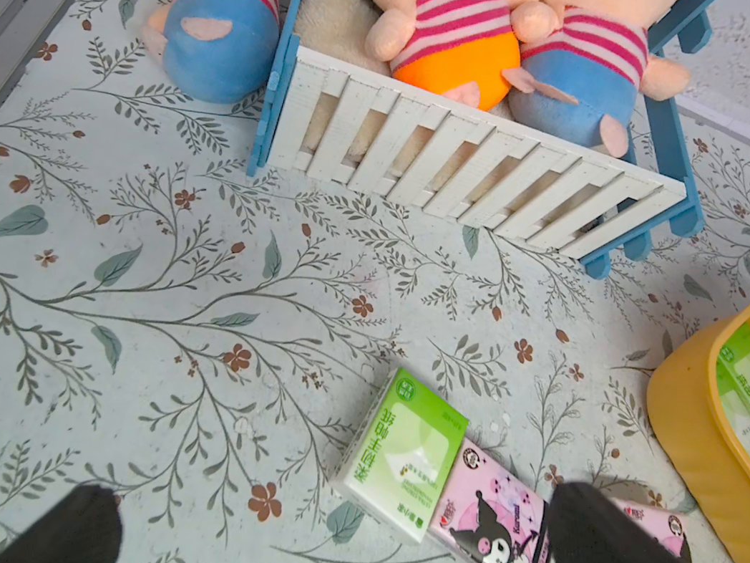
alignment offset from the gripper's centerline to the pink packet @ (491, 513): right 0.083 m, down 0.169 m
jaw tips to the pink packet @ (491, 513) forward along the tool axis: 0.116 m
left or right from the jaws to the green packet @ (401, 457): right
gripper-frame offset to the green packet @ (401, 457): right 0.030 m, down 0.132 m, forward 0.122 m
